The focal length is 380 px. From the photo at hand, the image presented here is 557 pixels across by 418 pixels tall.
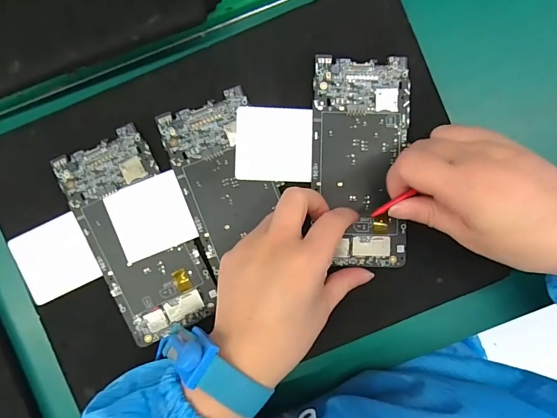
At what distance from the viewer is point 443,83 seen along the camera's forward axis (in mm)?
463

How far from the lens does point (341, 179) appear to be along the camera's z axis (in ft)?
0.941

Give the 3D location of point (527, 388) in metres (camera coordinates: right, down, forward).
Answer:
(0.176, 0.127, 0.262)

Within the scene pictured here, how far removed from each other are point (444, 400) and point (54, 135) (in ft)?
1.083

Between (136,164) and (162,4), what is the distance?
0.370ft

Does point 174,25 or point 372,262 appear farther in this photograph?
point 372,262

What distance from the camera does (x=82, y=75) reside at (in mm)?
296

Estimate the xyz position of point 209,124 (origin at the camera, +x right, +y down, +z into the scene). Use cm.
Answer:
(-5.1, -6.4, 28.9)

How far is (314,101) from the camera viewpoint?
285mm

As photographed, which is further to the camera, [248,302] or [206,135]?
[206,135]

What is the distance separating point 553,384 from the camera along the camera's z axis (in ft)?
0.843

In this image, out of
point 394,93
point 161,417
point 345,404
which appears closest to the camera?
point 161,417

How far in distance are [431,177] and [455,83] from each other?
11.98 inches

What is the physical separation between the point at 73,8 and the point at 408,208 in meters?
0.249

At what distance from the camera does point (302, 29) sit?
0.960ft

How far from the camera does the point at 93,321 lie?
313 mm

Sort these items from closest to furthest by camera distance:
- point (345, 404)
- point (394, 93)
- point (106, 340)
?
point (345, 404)
point (394, 93)
point (106, 340)

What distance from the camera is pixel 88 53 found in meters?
0.249

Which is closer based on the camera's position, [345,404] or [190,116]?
[345,404]

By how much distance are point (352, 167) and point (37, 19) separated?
229 millimetres

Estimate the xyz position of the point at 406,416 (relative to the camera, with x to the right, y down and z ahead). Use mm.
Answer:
(73, 118, 215)

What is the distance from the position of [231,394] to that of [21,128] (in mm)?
253

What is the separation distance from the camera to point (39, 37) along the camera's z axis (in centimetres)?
24.7
